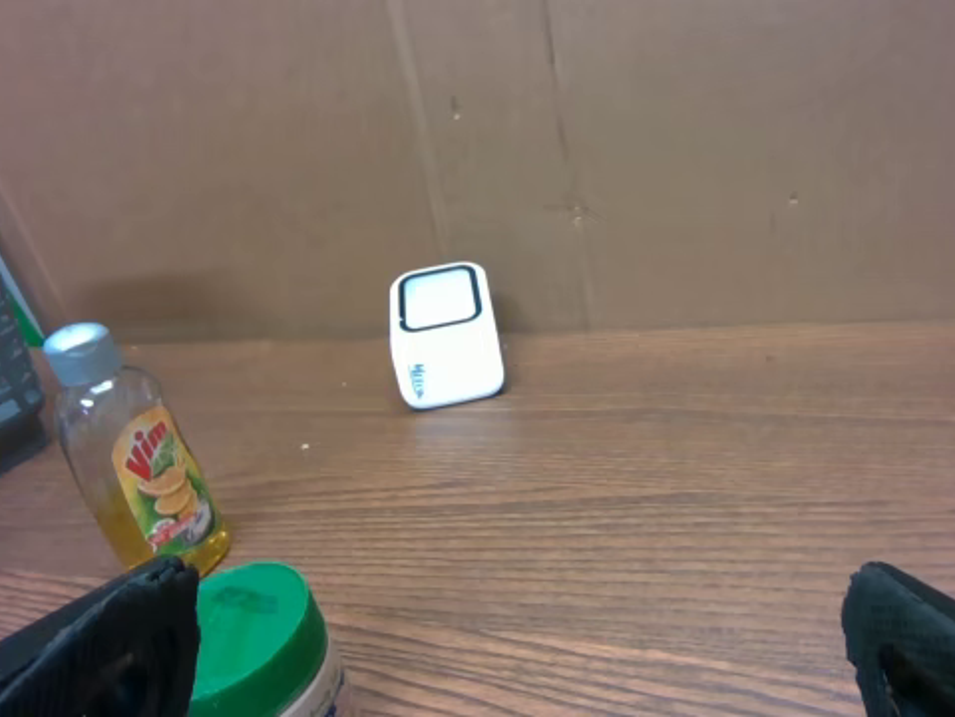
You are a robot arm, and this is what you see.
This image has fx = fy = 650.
teleop check: sideways distance from claw to the bottle located at x=134, y=467 in cm? Return JSON. Count right as positive. Answer: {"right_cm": -23.2}
How far must I translate sideways so my jaws align with the green-lidded jar located at x=271, y=670 in cm? Return JSON. Count right as positive. Answer: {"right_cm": -9.4}
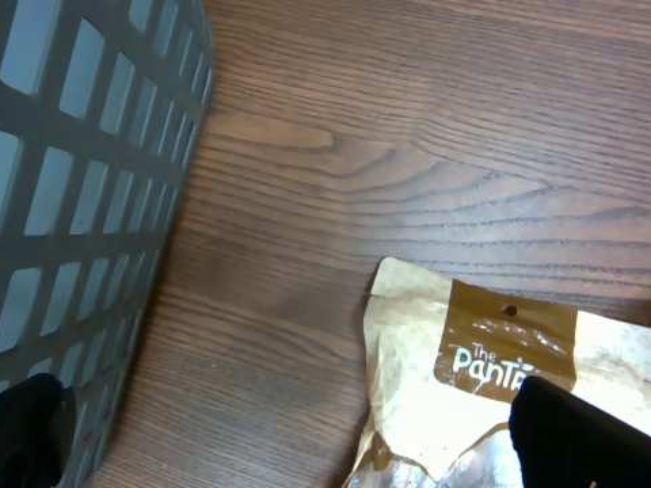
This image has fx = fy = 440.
teleop check: sideways distance from claw to the packet in cm? Return JSON. Use signs: + is right. Answer: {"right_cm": 10.0}
How far must I translate sideways so my jaws align with the grey plastic basket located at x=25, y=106 in cm? Return JSON. Use signs: + is right. Answer: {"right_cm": -7.3}
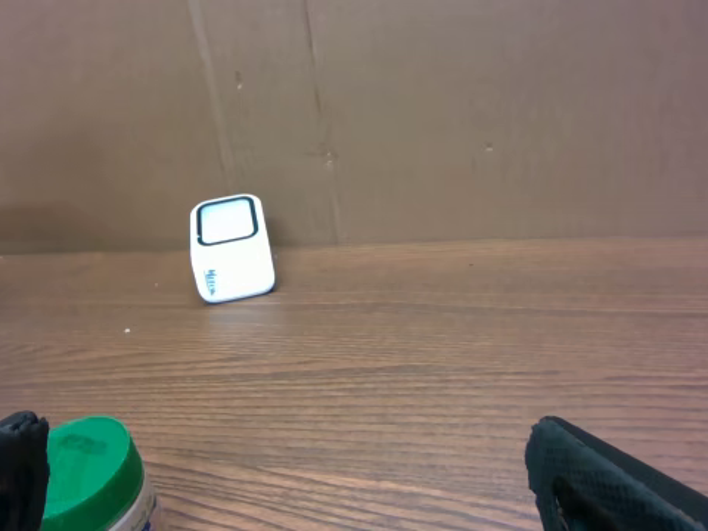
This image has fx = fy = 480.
teleop check: sideways distance from claw to the green-lidded jar in cm? Return JSON. Use signs: + is right. Answer: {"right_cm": -9.3}
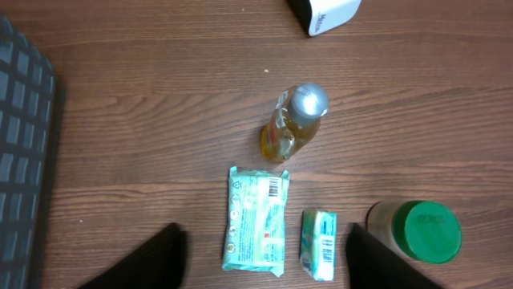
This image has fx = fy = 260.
teleop check: sideways distance from claw to the jar located at x=415, y=225 in cm? Return JSON. Positive means right. Answer: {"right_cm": 17.1}
